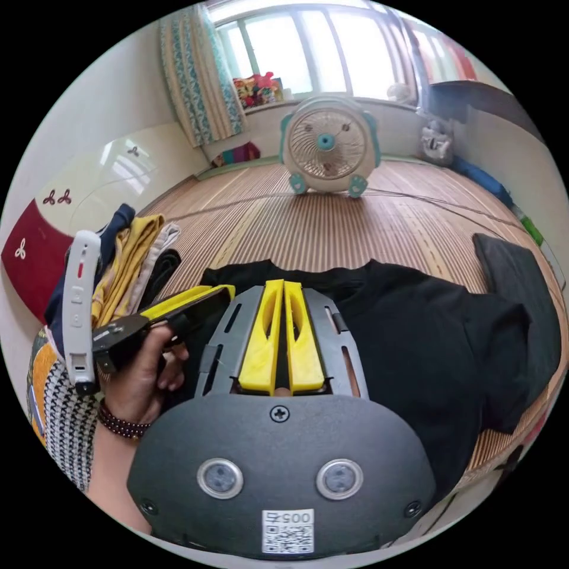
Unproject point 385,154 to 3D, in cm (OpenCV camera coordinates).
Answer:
(84.1, -112.6, 98.0)

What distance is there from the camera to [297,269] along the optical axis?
290 millimetres

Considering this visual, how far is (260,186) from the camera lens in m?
0.679

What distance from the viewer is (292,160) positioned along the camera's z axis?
45.6 cm

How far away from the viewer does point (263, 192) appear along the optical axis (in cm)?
60.9

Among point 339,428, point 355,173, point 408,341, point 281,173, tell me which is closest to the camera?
point 339,428

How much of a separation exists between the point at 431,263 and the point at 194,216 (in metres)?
0.843

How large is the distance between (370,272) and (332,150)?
416 millimetres

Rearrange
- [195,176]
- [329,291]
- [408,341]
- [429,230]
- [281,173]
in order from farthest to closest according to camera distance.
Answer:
[195,176] → [281,173] → [429,230] → [329,291] → [408,341]

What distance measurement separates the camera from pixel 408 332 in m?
0.187

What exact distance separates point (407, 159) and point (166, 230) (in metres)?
1.625

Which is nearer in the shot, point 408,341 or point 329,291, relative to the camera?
point 408,341

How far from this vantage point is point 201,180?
3.950ft

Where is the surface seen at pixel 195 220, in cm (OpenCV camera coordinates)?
(-37.5, -27.9, 59.5)

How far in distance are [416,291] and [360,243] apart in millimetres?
164

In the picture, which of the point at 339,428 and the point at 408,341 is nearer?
the point at 339,428

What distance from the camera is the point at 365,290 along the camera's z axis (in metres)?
0.244

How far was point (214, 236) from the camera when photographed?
44.9cm

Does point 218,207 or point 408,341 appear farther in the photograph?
point 218,207

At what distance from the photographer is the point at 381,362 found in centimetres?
17.6

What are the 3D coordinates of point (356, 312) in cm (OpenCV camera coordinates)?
(10.1, 3.6, 22.3)

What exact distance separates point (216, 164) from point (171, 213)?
1021mm

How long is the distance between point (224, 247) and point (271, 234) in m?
0.125
